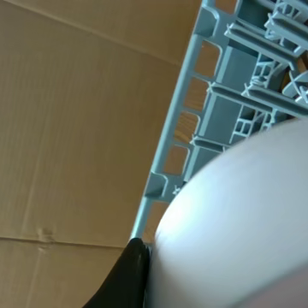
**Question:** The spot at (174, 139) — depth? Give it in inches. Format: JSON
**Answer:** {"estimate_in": 12.6}

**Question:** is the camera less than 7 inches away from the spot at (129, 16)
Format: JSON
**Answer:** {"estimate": false}

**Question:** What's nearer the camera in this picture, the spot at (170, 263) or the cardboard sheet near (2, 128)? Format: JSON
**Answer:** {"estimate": "spot at (170, 263)"}

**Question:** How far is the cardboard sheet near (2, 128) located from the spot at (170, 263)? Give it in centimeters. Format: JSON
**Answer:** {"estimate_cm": 43.9}

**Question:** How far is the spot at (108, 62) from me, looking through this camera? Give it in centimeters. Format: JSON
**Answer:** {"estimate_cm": 45.9}

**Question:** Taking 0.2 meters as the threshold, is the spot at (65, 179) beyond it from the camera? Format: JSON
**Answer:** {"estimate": true}

